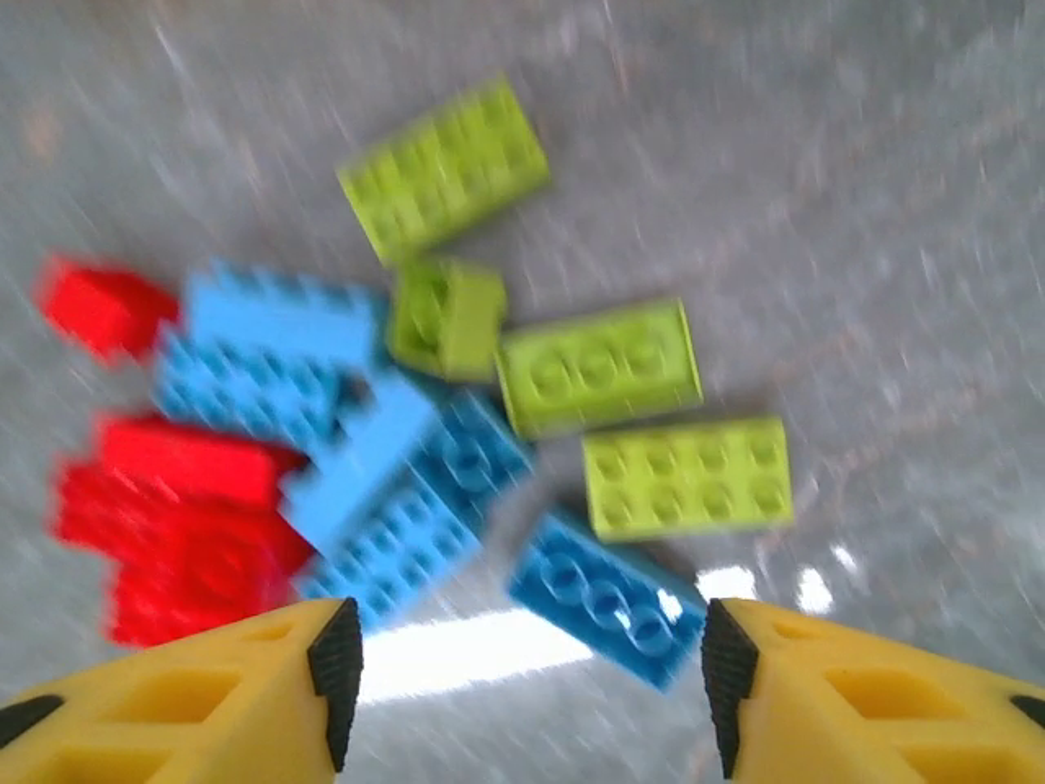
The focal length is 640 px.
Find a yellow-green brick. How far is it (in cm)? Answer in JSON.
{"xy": [683, 477], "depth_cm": 20.6}
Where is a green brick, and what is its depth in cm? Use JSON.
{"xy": [614, 366], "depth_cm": 21.3}
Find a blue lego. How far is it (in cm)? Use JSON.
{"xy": [637, 613], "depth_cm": 21.0}
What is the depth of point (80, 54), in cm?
23.9
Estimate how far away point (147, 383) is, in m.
0.247
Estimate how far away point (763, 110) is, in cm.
21.2
